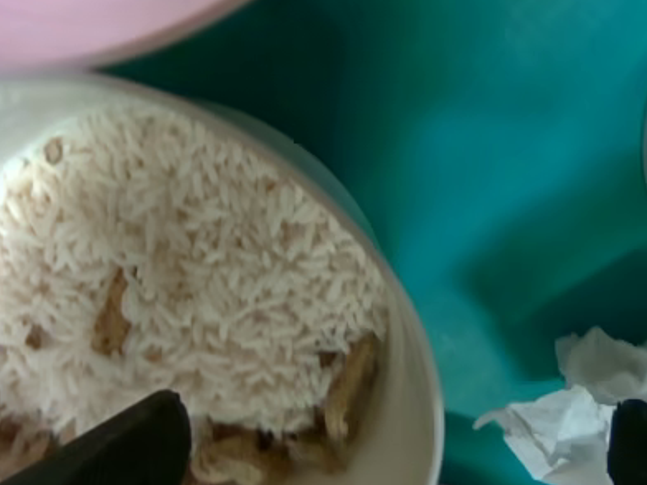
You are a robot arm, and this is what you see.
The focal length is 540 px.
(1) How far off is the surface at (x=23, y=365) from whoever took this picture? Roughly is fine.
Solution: 13 cm.
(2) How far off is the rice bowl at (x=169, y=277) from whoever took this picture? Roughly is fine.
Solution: 12 cm.
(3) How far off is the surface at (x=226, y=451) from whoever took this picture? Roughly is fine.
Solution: 13 cm.
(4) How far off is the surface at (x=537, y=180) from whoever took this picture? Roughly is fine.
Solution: 12 cm.
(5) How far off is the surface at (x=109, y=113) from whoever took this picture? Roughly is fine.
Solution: 12 cm.
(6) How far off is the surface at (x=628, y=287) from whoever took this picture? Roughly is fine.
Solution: 12 cm.
